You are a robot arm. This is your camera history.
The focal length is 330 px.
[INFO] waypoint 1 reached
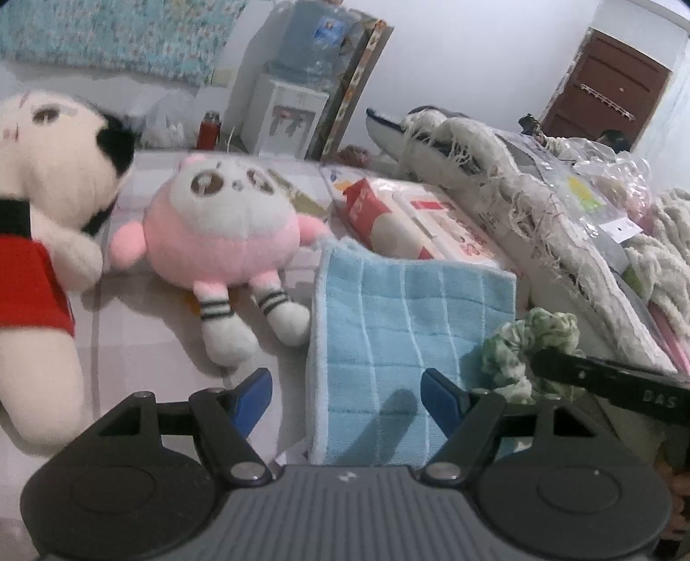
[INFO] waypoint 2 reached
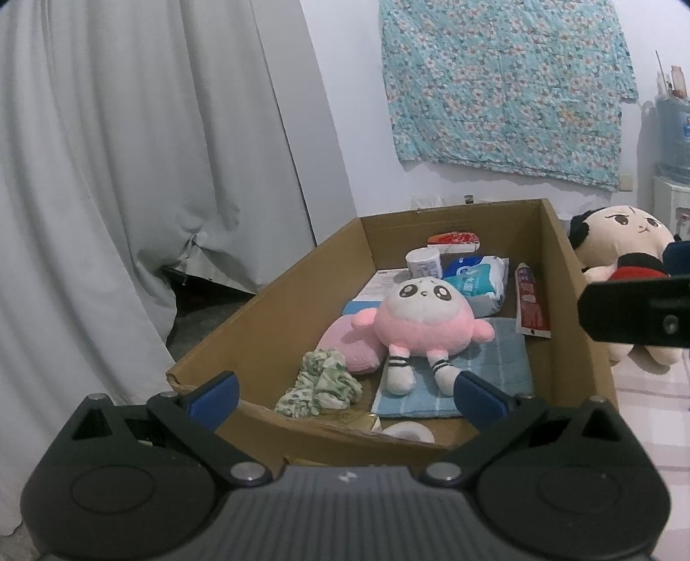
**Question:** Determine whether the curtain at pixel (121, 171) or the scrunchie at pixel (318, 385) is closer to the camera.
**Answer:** the scrunchie

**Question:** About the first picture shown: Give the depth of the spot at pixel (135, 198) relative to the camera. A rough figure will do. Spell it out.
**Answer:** twenty-three centimetres

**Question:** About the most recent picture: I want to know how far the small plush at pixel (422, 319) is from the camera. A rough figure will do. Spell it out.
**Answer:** thirty centimetres

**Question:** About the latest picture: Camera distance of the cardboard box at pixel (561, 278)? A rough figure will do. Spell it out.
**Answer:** twenty-five centimetres

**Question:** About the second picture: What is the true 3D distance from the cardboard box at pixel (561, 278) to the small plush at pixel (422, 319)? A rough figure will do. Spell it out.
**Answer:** fourteen centimetres

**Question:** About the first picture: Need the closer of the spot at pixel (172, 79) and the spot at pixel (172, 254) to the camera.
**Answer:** the spot at pixel (172, 254)

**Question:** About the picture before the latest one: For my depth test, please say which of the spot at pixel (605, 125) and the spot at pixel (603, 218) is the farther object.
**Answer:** the spot at pixel (605, 125)

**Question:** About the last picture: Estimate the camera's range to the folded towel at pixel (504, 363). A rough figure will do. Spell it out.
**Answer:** twenty-eight centimetres

